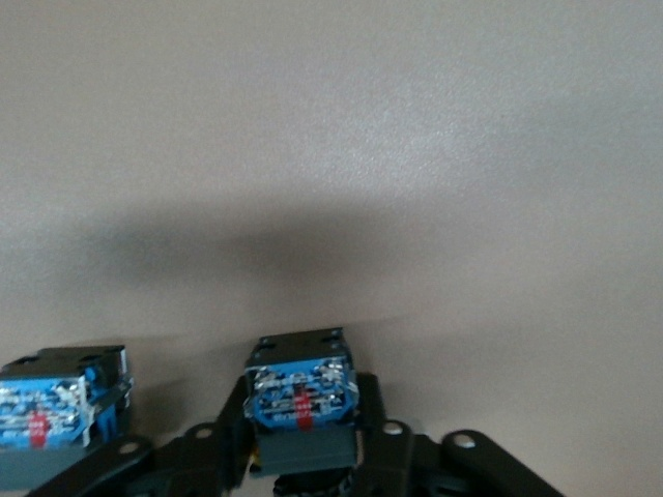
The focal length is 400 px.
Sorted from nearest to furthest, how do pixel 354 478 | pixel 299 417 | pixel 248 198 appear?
pixel 354 478 → pixel 299 417 → pixel 248 198

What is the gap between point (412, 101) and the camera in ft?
0.474

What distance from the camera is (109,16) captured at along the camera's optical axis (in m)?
0.138

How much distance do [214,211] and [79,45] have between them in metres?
0.074

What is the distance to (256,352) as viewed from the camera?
0.141 m

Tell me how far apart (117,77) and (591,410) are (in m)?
0.224

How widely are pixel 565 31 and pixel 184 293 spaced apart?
16.9cm

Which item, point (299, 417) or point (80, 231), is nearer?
point (299, 417)

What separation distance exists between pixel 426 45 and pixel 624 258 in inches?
4.38

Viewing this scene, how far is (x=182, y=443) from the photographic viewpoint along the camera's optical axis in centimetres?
11.2

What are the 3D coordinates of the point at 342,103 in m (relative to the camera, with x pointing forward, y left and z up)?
(0.144, -0.003, 0.053)

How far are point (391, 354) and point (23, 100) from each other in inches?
6.47

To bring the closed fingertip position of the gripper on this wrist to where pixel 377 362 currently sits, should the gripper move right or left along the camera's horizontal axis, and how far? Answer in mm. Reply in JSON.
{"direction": "right", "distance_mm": 28}

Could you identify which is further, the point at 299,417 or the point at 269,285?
the point at 269,285

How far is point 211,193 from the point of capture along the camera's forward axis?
0.148 meters

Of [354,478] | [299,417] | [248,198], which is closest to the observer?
[354,478]

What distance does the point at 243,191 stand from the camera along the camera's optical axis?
0.486ft

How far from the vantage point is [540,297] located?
15.6 cm

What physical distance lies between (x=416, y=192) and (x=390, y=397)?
82 mm

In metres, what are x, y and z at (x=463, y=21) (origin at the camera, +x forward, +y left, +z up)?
(0.140, -0.046, 0.081)

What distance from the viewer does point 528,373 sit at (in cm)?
16.1

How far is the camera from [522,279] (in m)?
0.155

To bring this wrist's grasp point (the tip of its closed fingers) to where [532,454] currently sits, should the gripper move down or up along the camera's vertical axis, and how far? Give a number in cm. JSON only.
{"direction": "down", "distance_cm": 2.6}

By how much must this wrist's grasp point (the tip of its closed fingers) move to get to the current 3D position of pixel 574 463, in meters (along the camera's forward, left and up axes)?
(0.003, -0.112, -0.030)

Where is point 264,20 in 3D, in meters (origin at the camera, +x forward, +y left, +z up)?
(0.139, 0.024, 0.081)

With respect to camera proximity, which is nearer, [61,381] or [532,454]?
[61,381]

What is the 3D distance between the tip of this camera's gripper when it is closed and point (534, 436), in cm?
9.5
